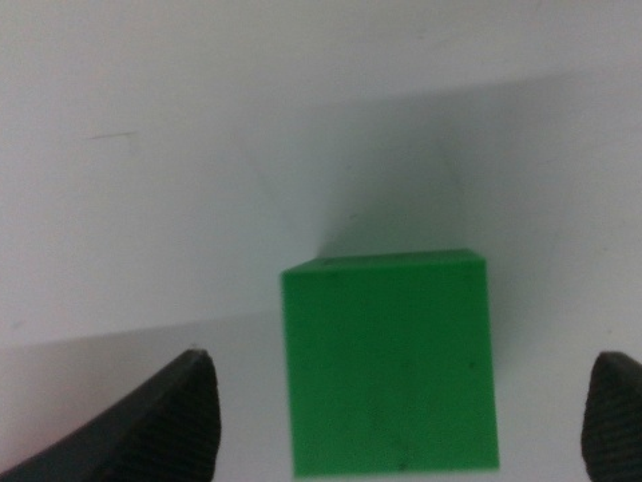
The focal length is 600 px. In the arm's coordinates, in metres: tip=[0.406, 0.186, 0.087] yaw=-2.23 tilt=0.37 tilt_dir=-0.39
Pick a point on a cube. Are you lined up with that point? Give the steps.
Cube: pixel (388, 360)
Where the gripper would land: (405, 373)
Error right in the image ≈ -0.005 m
Error up in the image ≈ 0.003 m
Image right, in the arm's axes = (cos(yaw), sin(yaw)) = (cos(-2.23), sin(-2.23)) = (-0.612, -0.790)
Image up, in the arm's axes = (-sin(yaw), cos(yaw)) = (0.790, -0.612)
Move = error right × image right + error up × image up = -0.005 × (-0.612, -0.790) + 0.003 × (0.790, -0.612) = (0.005, 0.002) m
New position = tip + move = (0.406, 0.186) + (0.005, 0.002) = (0.411, 0.188) m
Length of the move = √(0.005² + 0.002²) = 0.005 m
Lined up (within 0.02 m)? 0.005 < 0.02, so yes
